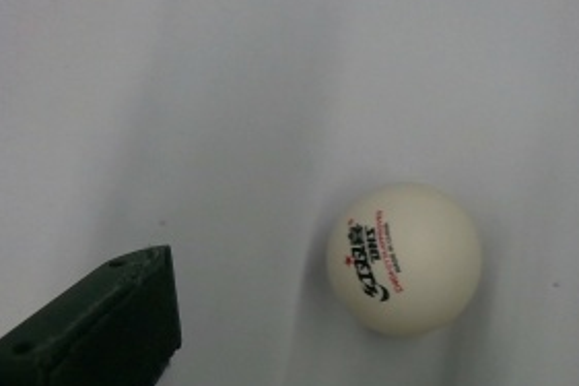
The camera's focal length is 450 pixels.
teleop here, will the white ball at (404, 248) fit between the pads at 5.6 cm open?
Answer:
Yes.
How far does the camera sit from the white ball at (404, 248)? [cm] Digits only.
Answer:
10.6
